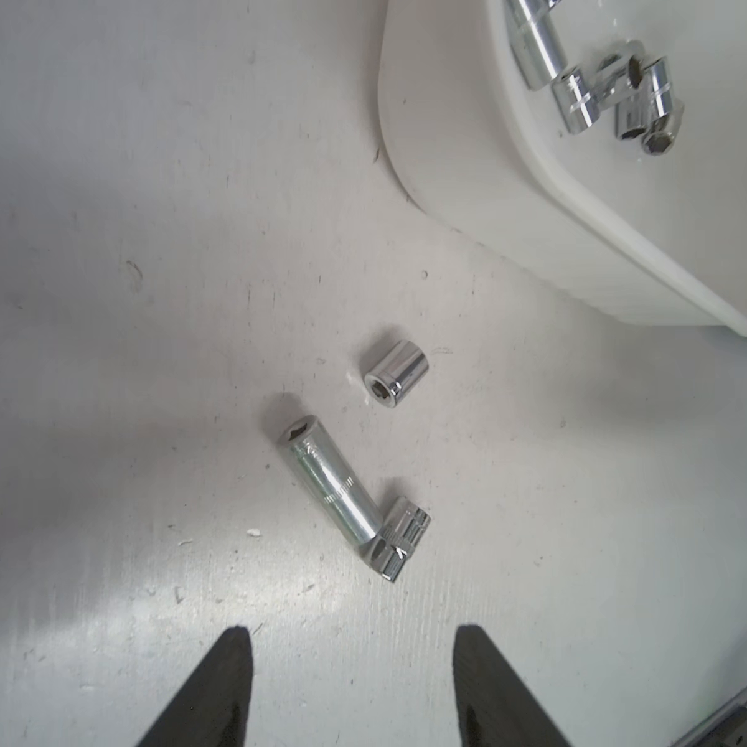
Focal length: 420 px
1. Name the horizontal side of the gripper, as seen in the picture, where the knurled short socket at <398, 543> is.
Right
2. What should the robot do to move the long socket at <329, 480> to where the knurled short socket at <398, 543> is? Give the distances along the camera's left/right, up/down and forward/back.
28 millimeters to the right / 27 millimeters down / 20 millimeters forward
